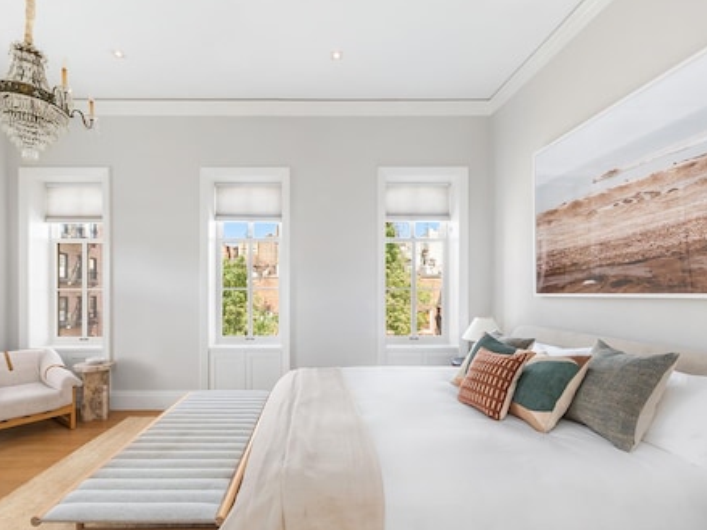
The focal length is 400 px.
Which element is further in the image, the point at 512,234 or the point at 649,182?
the point at 512,234

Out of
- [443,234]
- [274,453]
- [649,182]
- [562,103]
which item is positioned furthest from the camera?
[443,234]

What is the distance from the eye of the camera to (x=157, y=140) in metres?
3.98

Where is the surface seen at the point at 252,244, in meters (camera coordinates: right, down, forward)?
(-1.13, -0.21, 4.28)

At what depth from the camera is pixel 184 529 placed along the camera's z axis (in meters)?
1.54

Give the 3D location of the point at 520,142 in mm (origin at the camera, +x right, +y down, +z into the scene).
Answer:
(1396, -1028, 3782)

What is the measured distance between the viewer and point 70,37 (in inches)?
116

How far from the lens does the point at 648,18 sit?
255 centimetres

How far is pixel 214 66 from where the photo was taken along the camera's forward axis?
3.46 metres

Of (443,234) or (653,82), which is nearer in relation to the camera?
(653,82)

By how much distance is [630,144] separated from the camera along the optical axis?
2.53m

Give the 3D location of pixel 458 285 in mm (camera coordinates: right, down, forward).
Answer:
(1036, 240, 4324)

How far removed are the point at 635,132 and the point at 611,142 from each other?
0.57 ft

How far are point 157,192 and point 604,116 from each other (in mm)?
3722

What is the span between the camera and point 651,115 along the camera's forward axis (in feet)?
7.93

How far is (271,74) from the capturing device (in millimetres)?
3639

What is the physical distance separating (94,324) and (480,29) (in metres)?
4.45

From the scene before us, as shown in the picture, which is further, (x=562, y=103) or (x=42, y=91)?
(x=562, y=103)

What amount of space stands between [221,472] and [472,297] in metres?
3.17

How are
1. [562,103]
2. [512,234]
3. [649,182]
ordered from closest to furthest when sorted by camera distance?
[649,182] < [562,103] < [512,234]

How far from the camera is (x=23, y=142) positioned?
187cm

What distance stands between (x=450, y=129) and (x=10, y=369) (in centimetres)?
478

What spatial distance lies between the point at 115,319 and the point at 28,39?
265 centimetres
